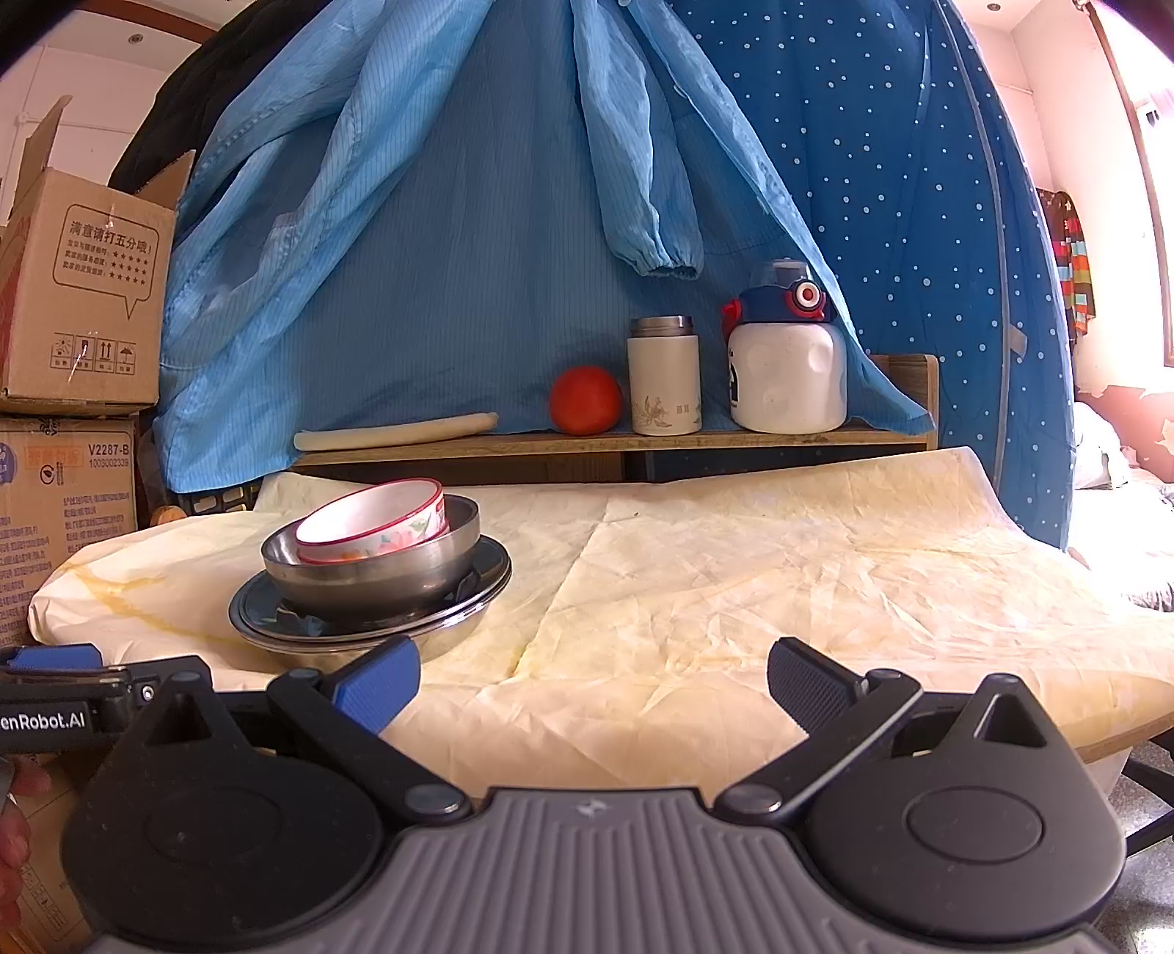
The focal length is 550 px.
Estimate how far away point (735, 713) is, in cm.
16.7
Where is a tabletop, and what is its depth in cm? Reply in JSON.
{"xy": [734, 588], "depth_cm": 30.5}
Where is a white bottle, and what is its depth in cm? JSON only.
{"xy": [789, 360], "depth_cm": 42.6}
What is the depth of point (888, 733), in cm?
6.8
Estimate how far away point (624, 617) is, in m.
0.284
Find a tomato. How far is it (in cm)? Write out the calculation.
Location: (585, 401)
Endpoints: (549, 401), (624, 401)
Span in pixels = 624 - 549 = 75 px
True span ≈ 7.1 cm
Depth = focal length · true span / span in pixels = 550 · 7.1 / 75 = 52.1 cm
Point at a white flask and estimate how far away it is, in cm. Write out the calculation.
Location: (665, 379)
Endpoints: (661, 316), (668, 436)
Span in pixels = √((668 - 661)² + (436 - 316)²) = 120 px
True span ≈ 10.8 cm
Depth = focal length · true span / span in pixels = 550 · 10.8 / 120 = 49.5 cm
